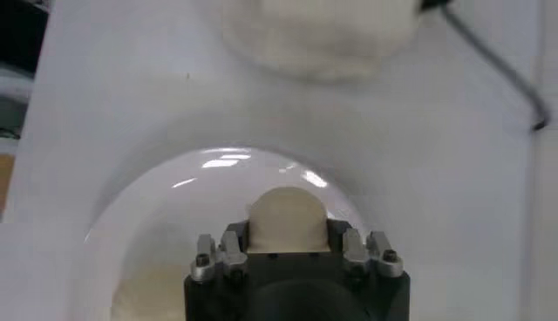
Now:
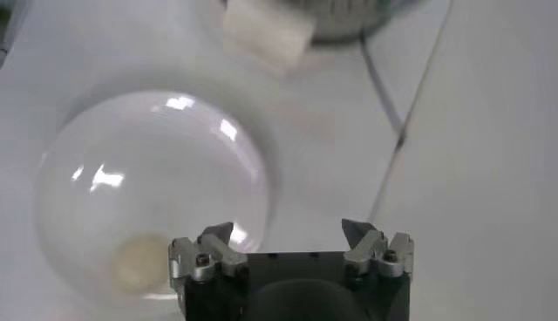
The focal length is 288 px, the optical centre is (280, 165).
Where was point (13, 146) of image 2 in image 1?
[42, 269]
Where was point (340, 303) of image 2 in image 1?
on the gripper
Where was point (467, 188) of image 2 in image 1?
out of view
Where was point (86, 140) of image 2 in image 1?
[122, 240]
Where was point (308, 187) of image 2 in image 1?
[426, 221]
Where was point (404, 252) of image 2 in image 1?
moved
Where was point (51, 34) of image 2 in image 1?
[59, 119]
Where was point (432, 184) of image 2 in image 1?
out of view
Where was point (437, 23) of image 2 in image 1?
out of view
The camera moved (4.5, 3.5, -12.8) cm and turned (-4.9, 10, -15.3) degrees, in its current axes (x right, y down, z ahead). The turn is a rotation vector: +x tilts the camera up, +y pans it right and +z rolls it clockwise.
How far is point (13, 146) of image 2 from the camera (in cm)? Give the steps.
Same point in image 1: (42, 269)
Lens distortion: small
With the camera's turn undone = (42, 269) rotated by (4.9, -10, 15.3) degrees = (-72, 175)
Parallax in x = -72 - 13 = -85 px
Pixels from centre = -72 - 280 = -352 px
Depth = (focal length * move right - pixels from centre * move ahead) / parallax = (288 * 4.5 - (-352) * (-12.8)) / (-85) = (1296 - 4505.6) / (-85) = -3209.6 / (-85) = 37.8 cm
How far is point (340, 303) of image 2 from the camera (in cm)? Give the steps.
Same point in image 1: it moves with the camera, so can't triangulate
Estimated depth: about 12.0 cm
